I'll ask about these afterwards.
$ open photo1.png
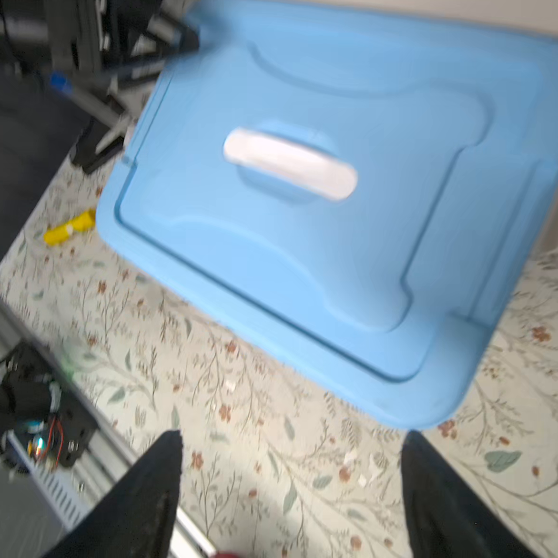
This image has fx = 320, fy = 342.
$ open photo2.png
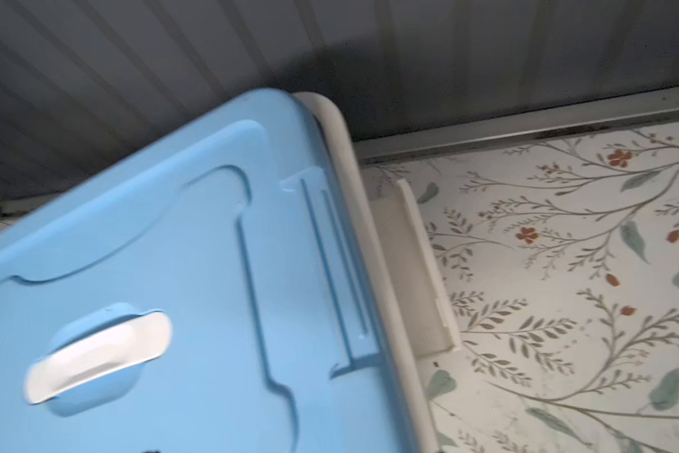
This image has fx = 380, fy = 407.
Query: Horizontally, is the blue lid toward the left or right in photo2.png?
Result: left
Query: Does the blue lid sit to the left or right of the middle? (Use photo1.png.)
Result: right
